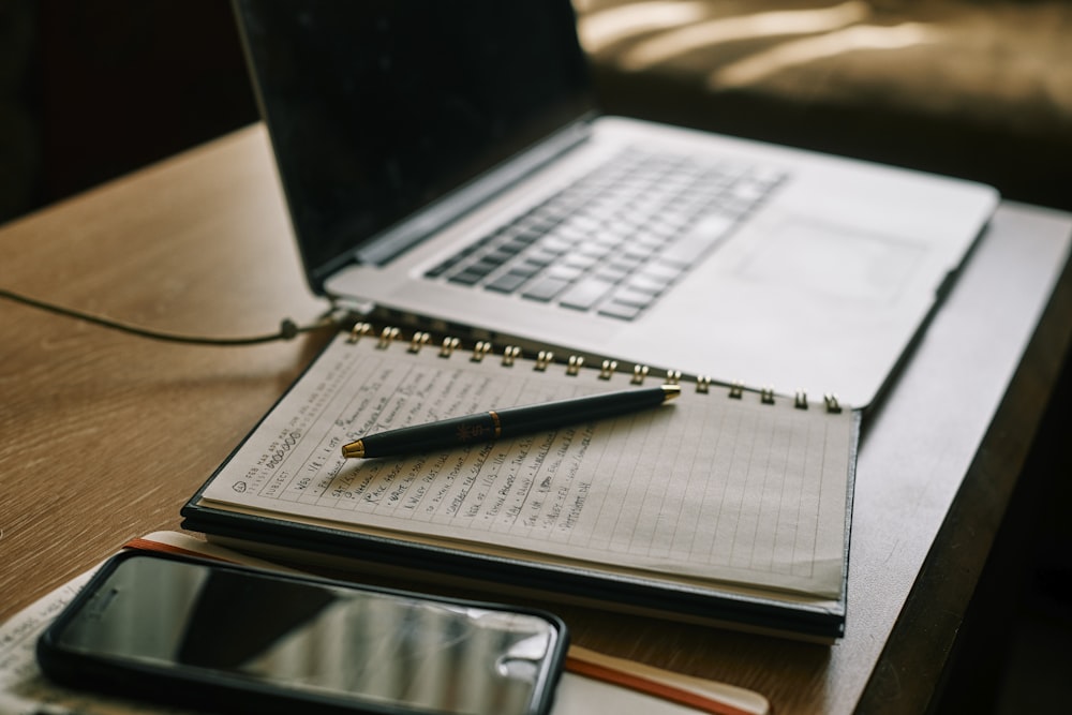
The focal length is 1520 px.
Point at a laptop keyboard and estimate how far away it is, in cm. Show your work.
Location: (615, 235)
Edges: (429, 277), (783, 177)
Apparent size = √((783 - 429)² + (277 - 177)²) = 368 px
Physical size ≈ 18.5 cm
Distance from the camera = focal length × physical size / apparent size = 1520 × 18.5 / 368 = 76.4 cm
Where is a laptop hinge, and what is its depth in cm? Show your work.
Location: (471, 195)
Edges: (357, 262), (589, 124)
Apparent size = √((589 - 357)² + (262 - 124)²) = 270 px
Physical size ≈ 14.1 cm
Distance from the camera = focal length × physical size / apparent size = 1520 × 14.1 / 270 = 79.4 cm
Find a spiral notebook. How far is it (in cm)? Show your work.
Location: (552, 490)
Edges: (236, 452), (847, 517)
Apparent size = √((847 - 236)² + (517 - 452)²) = 614 px
Physical size ≈ 22.4 cm
Distance from the camera = focal length × physical size / apparent size = 1520 × 22.4 / 614 = 55.5 cm
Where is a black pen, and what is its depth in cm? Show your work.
Location: (506, 423)
Edges: (342, 452), (680, 391)
Apparent size = √((680 - 342)² + (452 - 391)²) = 343 px
Physical size ≈ 13.0 cm
Distance from the camera = focal length × physical size / apparent size = 1520 × 13.0 / 343 = 57.6 cm
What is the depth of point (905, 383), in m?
0.664
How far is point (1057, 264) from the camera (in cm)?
77.5
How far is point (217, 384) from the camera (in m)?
0.659
